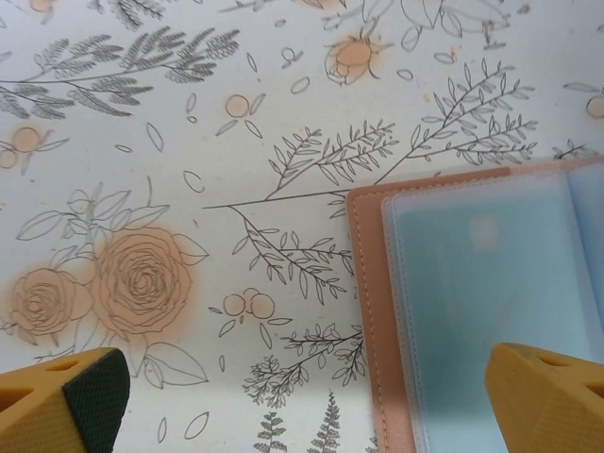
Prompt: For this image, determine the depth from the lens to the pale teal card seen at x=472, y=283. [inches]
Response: Approximately 5.0 in.

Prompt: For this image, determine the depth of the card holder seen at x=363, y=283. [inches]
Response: Approximately 5.3 in.

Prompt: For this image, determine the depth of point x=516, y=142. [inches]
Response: Approximately 5.3 in.

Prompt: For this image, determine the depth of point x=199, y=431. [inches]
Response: Approximately 5.4 in.

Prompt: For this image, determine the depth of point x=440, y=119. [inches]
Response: Approximately 5.4 in.

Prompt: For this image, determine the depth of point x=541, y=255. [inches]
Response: Approximately 4.9 in.

